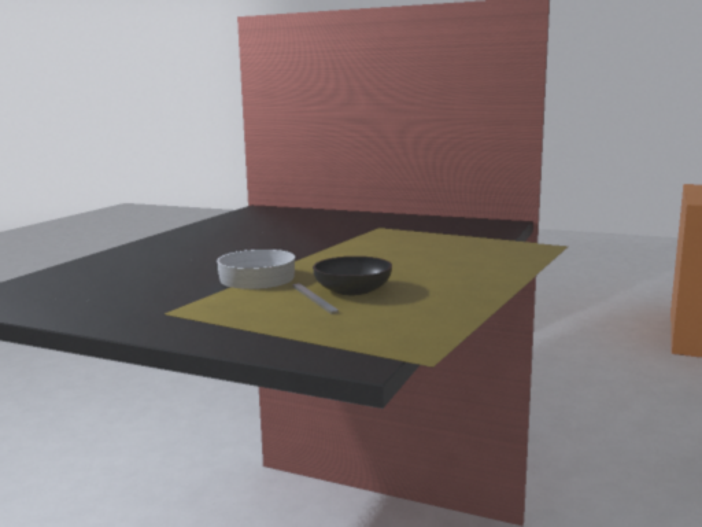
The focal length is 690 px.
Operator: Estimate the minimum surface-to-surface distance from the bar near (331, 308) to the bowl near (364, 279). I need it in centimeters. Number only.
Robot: 2
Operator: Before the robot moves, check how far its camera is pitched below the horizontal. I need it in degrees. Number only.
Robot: 15
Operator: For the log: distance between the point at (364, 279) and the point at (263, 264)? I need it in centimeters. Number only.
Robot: 27
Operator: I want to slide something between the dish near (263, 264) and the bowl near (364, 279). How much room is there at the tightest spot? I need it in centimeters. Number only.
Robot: 5
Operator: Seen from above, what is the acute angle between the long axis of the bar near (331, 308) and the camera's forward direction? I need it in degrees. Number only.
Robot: 25
